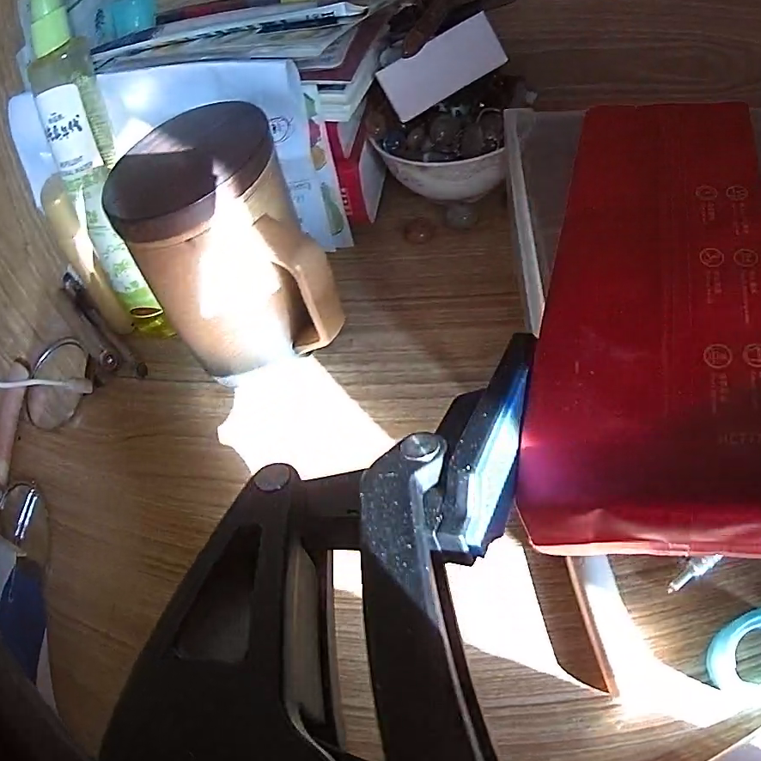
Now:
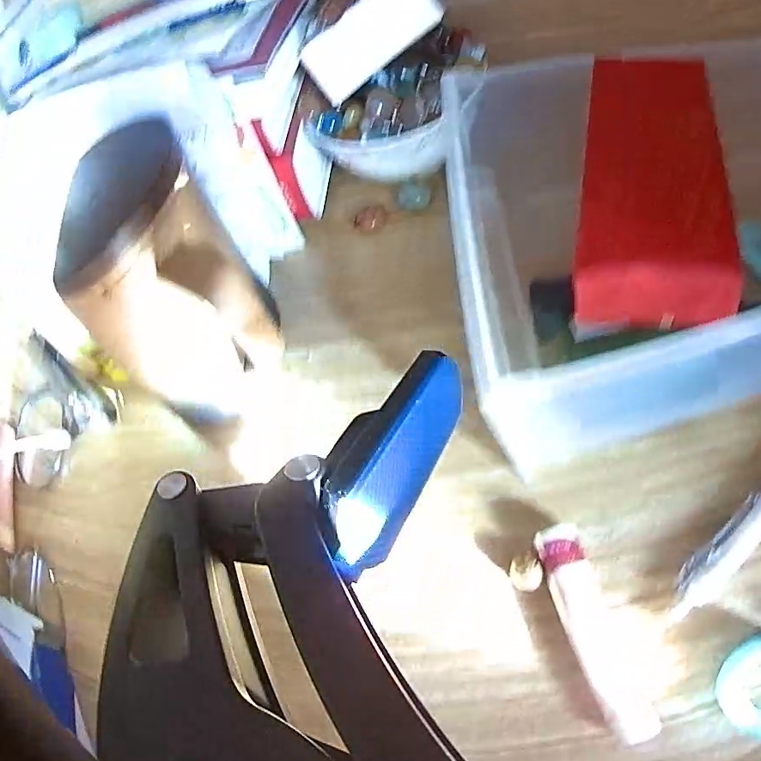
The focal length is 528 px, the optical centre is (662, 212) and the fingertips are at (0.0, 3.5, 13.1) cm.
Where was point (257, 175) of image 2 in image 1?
[325, 173]
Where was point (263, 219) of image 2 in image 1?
[325, 214]
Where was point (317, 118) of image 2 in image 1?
[382, 133]
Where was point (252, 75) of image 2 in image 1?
[336, 83]
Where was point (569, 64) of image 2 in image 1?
[616, 114]
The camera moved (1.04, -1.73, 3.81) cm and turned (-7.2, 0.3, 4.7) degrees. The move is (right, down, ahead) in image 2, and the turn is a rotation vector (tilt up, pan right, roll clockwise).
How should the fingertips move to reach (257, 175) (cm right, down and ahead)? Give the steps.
Match in image 1: (325, 173)
Lens distortion: too large to triangulate
Depth ~ 20.1 cm
Right of the camera ~ -19.8 cm
Down from the camera ~ -1.8 cm
From the fingertips = (right, down, depth) - fingertips = (-19.8, -1.8, 20.1) - (0.0, 3.5, 13.1) = (-19.8, -5.3, 7.0) cm
Between the fingers? no
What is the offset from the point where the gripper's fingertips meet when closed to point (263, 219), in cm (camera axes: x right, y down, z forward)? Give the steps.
Match in image 1: (325, 214)
Lens distortion: too large to triangulate
Depth ~ 21.0 cm
Right of the camera ~ -20.1 cm
Down from the camera ~ 0.4 cm
From the fingertips = (right, down, depth) - fingertips = (-20.1, 0.4, 21.0) - (0.0, 3.5, 13.1) = (-20.1, -3.1, 7.9) cm
Between the fingers? no
